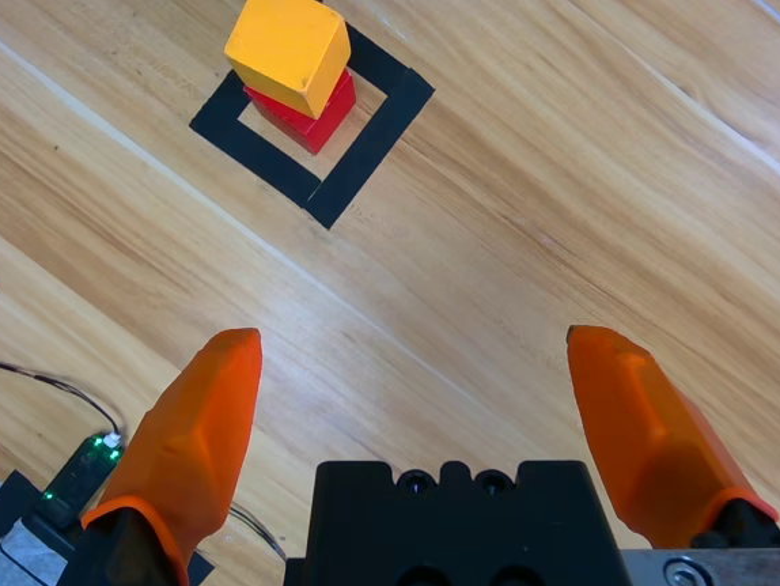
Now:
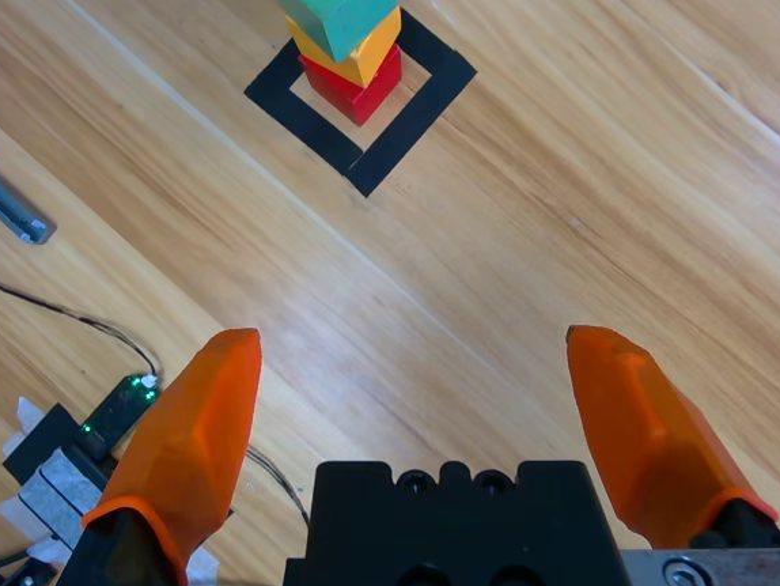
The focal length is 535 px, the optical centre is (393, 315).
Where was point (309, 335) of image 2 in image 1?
[279, 377]
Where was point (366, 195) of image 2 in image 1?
[327, 226]
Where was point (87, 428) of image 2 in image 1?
[49, 496]
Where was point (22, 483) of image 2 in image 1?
out of view
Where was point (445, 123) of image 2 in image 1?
[404, 145]
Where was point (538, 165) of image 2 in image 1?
[505, 183]
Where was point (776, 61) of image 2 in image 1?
[738, 63]
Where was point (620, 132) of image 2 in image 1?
[586, 144]
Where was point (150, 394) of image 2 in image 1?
[114, 454]
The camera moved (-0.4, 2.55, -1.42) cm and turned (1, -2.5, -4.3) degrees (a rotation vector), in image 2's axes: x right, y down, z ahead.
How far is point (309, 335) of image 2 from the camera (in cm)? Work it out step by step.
Match in image 1: (279, 377)
Lens distortion: small
Without the rotation = (279, 377) rotated by (-1, 2.5, 4.3) degrees = (298, 378)
Parallax in y = 378 - 335 = 43 px
Pixels from centre = 378 - 315 = 63 px
Depth = (focal length * move down - pixels from centre * move ahead) / parallax = (535 * 2.55 - 63 * (-1.42)) / 43 = (1364.25 - (-89.46)) / 43 = 1453.71 / 43 = 33.8 cm
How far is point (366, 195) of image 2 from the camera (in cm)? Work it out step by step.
Match in image 1: (327, 226)
Lens distortion: small
Without the rotation = (327, 226) rotated by (-1, 2.5, 4.3) degrees = (357, 232)
Parallax in y = 232 - 195 = 37 px
Pixels from centre = 232 - 315 = -83 px
Depth = (focal length * move down - pixels from centre * move ahead) / parallax = (535 * 2.55 - (-83) * (-1.42)) / 37 = (1364.25 - 117.86) / 37 = 1246.39 / 37 = 33.7 cm
